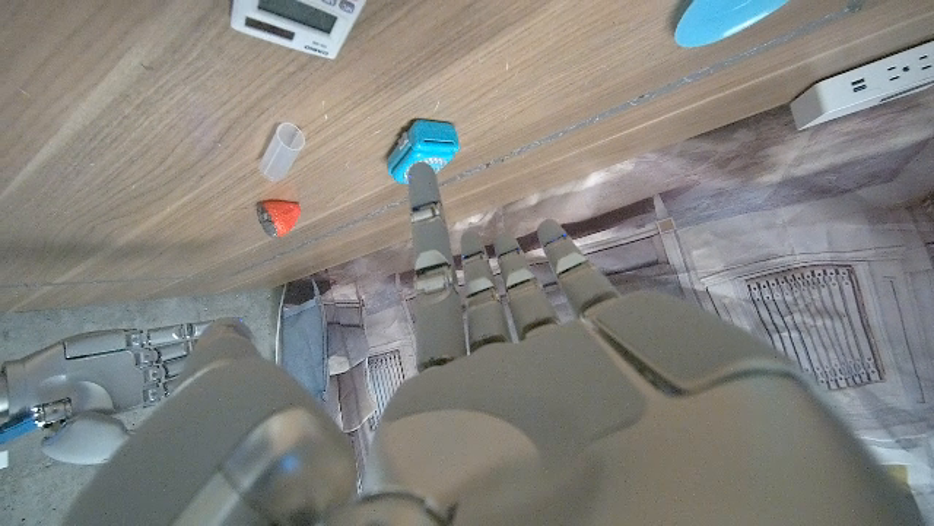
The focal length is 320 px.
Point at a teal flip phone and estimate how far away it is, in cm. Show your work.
Position in the image: (425, 149)
Opposite edges: (386, 160), (457, 133)
Size in the image = √((457 - 386)² + (160 - 133)²) = 76 px
Physical size ≈ 8.0 cm
Depth = focal length · physical size / size in the image = 320 · 8.0 / 76 = 33.7 cm
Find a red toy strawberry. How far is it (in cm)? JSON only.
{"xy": [276, 216], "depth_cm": 39.8}
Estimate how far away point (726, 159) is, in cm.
56.7
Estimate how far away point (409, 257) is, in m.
0.823
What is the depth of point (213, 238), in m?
0.493
